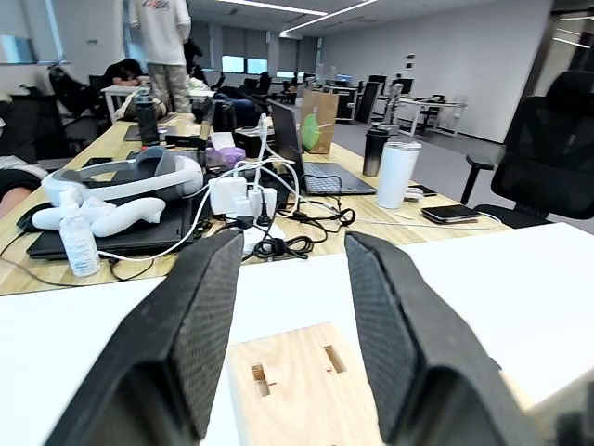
Input: What's the distance to the spot at (368, 155) from the camera position? Use millimeters. A rough figure will do.
Output: 952 millimeters
Input: is the spot at (561, 295) behind the spot at (466, 224) depth-wise
Reply YES or NO.
Output: NO
Input: From where the camera is, is the spot at (344, 426) the more distant one compared to the spot at (143, 234)? Reply YES or NO.
Output: NO
Input: Now determine: the spot at (75, 183) or the spot at (531, 122), which is farther from the camera?
Output: the spot at (531, 122)
